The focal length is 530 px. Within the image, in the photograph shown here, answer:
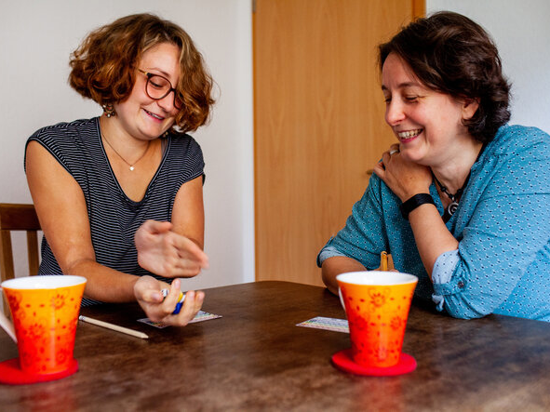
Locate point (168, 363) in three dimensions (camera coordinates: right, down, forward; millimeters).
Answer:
(-134, 199, 671)

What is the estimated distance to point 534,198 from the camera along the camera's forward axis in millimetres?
1027

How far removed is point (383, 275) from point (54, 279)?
16.5 inches

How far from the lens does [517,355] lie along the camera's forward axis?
70 cm

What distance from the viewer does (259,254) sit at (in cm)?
345

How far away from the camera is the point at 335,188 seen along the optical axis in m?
2.95

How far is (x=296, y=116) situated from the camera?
317cm

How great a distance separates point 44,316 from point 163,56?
37.3 inches

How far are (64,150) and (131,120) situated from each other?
0.62 ft

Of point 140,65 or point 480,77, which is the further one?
point 140,65

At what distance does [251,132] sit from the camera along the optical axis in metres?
3.48

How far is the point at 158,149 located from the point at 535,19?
1.69 meters

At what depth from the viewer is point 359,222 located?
1.35 meters

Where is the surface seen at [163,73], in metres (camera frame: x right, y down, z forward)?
(-0.29, -0.35, 1.39)

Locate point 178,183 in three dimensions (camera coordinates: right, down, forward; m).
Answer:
(-0.27, -0.06, 1.46)

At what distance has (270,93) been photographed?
333cm

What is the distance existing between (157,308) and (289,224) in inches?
94.7

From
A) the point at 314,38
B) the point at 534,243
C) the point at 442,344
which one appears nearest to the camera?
the point at 442,344

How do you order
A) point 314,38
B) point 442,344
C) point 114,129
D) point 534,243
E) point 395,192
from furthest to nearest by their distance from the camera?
point 314,38
point 114,129
point 395,192
point 534,243
point 442,344

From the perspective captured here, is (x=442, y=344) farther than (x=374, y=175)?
No

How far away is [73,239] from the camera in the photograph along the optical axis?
45.3 inches

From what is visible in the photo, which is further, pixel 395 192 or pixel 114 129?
pixel 114 129

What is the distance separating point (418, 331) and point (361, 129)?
6.86ft
